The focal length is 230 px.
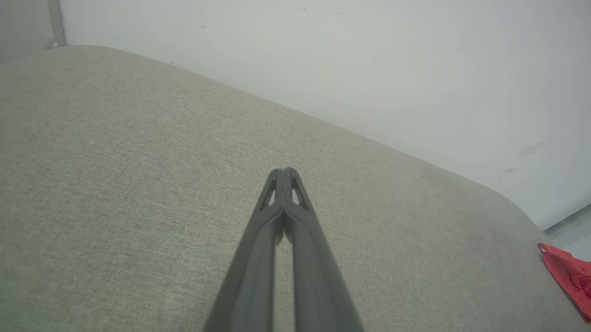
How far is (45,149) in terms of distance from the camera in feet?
0.657

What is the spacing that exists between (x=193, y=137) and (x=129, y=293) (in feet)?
0.584

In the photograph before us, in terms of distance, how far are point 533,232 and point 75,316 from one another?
73.6 centimetres

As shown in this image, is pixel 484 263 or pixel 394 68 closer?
pixel 484 263

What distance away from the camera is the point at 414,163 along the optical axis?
0.474 meters

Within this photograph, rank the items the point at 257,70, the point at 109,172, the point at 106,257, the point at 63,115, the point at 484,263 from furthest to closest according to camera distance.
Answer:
the point at 257,70 → the point at 484,263 → the point at 63,115 → the point at 109,172 → the point at 106,257

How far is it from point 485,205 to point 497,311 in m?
0.261

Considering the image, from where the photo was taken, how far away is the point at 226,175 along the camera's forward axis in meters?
0.253

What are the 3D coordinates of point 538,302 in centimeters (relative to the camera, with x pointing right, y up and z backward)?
(35.2, -21.0, -30.0)

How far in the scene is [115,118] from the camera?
260 millimetres

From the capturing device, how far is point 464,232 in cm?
34.7

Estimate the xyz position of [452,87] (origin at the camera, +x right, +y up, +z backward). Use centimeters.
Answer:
(42.6, 18.8, -60.2)

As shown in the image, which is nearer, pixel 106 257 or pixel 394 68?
pixel 106 257

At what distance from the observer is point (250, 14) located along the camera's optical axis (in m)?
0.522

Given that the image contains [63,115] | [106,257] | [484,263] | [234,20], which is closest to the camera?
[106,257]

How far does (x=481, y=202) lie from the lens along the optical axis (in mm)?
459

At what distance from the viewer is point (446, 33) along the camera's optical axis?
52.7 centimetres

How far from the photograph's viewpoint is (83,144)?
22.0 centimetres

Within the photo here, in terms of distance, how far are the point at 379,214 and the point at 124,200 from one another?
0.934 ft

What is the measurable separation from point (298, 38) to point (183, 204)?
486mm

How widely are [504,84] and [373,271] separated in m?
0.679

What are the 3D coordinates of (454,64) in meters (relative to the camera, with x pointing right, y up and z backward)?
(0.406, 0.237, -0.567)

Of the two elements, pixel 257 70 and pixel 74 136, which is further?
pixel 257 70
